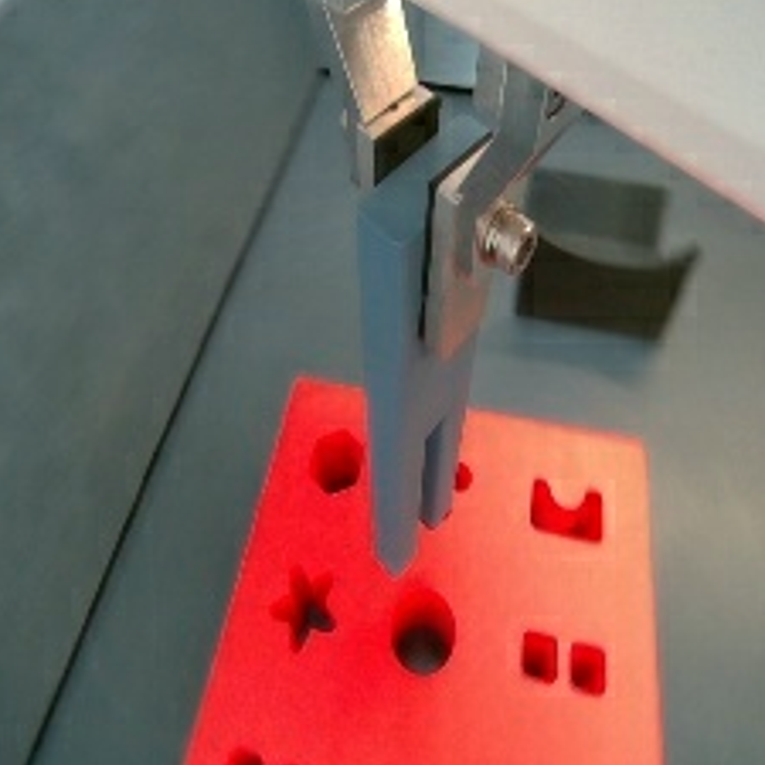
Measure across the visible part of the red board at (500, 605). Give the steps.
True span: about 23.2 cm
Endpoints: (232, 605), (654, 605)
Apparent span = 654 - 232 = 422 px
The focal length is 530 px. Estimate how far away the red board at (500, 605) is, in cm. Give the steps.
Distance = focal length * true span / apparent span = 530 * 23.2 / 422 = 29.1 cm
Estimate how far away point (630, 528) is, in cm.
30.8
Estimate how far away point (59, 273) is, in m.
0.34
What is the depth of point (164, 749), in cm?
31.2
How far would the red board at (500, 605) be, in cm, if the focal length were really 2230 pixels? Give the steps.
Distance = focal length * true span / apparent span = 2230 * 23.2 / 422 = 122.6 cm
